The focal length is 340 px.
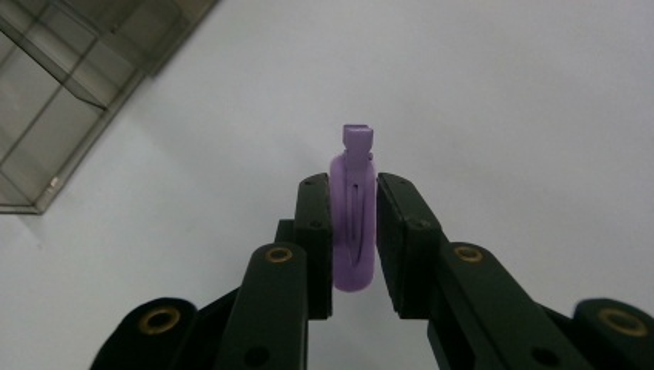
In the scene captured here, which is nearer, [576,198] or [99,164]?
[576,198]

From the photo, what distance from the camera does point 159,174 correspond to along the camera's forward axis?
16.9 centimetres

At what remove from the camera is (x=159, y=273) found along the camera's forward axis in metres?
0.16

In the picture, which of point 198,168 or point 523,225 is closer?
point 523,225

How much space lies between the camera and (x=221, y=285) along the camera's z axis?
0.16 meters

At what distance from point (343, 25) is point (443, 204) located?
0.10 meters

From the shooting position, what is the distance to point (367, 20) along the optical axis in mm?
166

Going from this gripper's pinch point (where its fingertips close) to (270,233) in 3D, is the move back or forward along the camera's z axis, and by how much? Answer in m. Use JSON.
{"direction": "forward", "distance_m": 0.047}

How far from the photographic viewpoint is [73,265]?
0.552 ft

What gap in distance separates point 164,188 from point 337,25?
4.71 inches

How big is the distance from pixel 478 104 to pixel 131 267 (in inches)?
7.29

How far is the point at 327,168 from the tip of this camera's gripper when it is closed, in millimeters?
51

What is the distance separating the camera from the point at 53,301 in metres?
0.17

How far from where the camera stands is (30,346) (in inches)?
6.52

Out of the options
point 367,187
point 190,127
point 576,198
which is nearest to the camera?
point 367,187

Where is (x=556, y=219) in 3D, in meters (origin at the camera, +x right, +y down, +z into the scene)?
(0.101, 0.015, 0.146)

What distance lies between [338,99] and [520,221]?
0.10 m

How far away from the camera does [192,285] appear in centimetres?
16.0

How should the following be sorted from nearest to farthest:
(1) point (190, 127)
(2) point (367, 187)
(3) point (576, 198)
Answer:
(2) point (367, 187)
(3) point (576, 198)
(1) point (190, 127)

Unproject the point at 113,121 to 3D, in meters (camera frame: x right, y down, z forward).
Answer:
(-0.112, -0.034, 0.176)

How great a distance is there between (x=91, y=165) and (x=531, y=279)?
0.721 feet

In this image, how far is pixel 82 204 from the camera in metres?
0.17

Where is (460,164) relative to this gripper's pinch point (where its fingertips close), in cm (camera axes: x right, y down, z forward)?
(5.3, -1.8, 4.1)

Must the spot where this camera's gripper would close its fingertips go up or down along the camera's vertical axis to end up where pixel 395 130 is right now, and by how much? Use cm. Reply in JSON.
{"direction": "up", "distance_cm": 3.5}

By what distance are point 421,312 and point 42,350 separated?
0.626 feet

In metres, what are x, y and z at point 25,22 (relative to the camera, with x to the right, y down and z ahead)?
(-0.169, -0.092, 0.188)

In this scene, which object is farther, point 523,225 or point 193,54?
point 193,54
